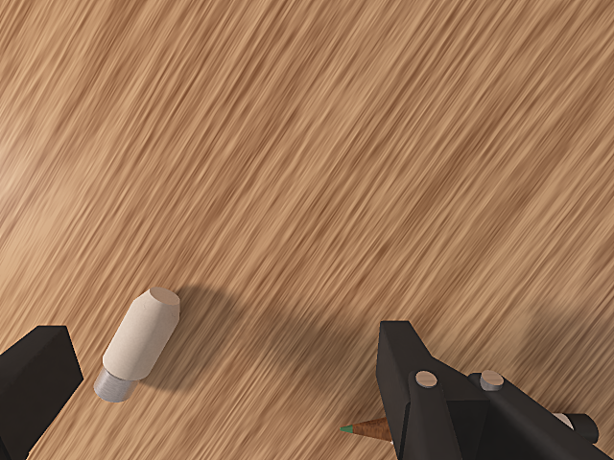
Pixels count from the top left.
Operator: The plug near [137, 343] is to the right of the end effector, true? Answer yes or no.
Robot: no
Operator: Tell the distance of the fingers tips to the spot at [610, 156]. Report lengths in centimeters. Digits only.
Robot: 15.3
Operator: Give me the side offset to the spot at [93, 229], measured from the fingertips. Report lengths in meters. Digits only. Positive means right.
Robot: -0.059
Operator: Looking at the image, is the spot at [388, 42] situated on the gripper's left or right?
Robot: right
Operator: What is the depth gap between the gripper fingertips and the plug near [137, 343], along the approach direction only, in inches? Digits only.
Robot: 0.6
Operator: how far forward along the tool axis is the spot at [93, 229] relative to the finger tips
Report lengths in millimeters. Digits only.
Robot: 44
